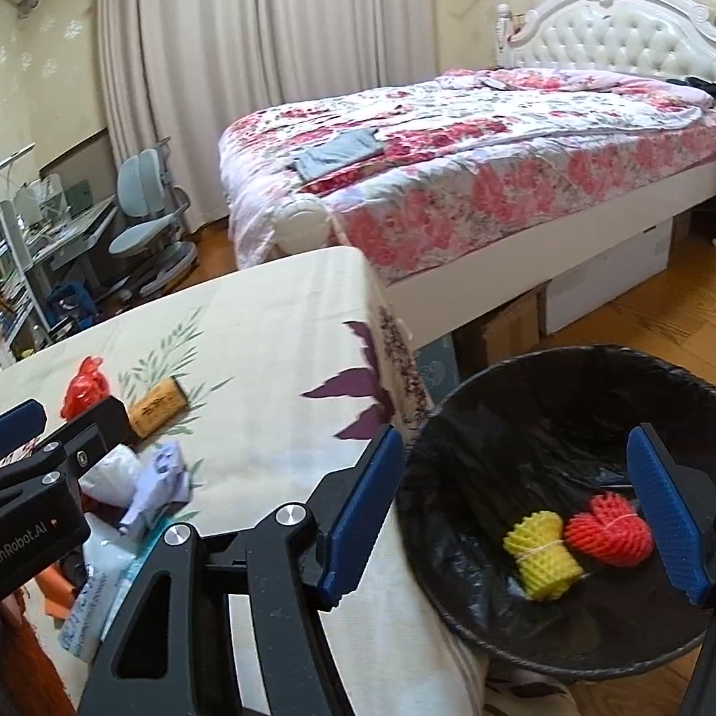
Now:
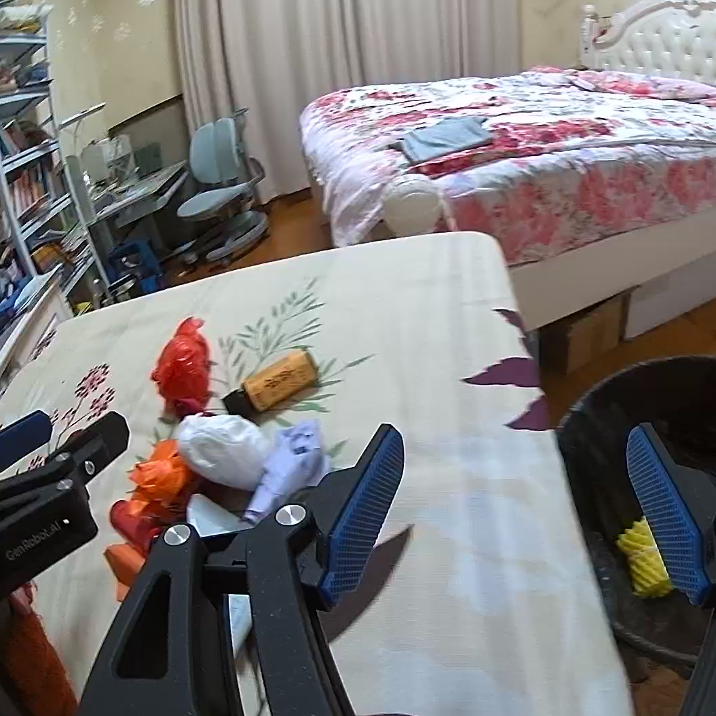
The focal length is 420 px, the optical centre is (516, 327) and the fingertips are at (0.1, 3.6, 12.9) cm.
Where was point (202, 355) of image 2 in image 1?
[100, 391]
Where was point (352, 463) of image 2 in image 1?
[206, 478]
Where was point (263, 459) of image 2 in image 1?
[134, 479]
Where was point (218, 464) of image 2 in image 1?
[97, 484]
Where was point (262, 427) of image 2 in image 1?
[141, 451]
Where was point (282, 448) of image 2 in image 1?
[149, 468]
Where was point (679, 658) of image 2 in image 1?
[531, 666]
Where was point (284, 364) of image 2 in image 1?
[157, 393]
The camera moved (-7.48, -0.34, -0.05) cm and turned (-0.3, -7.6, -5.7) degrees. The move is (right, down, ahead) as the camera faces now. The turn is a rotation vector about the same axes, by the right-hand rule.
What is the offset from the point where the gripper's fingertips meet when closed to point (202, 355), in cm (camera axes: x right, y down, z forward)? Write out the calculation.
Same point in image 1: (100, 391)
Lens distortion: too large to triangulate
Depth by eye ≈ 24.8 cm
Right of the camera ≈ -23.4 cm
Down from the camera ≈ 2.2 cm
Offset = (right, down, depth) - fingertips = (-23.4, 2.2, 24.8) - (0.1, 3.6, 12.9) = (-23.5, -1.4, 11.9) cm
If I closed now, would that point be between the fingertips? no
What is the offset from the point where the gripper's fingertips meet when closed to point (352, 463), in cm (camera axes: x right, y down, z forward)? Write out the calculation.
Same point in image 1: (206, 478)
Lens distortion: too large to triangulate
Depth by eye ≈ 20.9 cm
Right of the camera ≈ -9.0 cm
Down from the camera ≈ 7.5 cm
Offset = (right, down, depth) - fingertips = (-9.0, 7.5, 20.9) - (0.1, 3.6, 12.9) = (-9.1, 3.9, 8.0) cm
If I closed now, would that point be between the fingertips? no
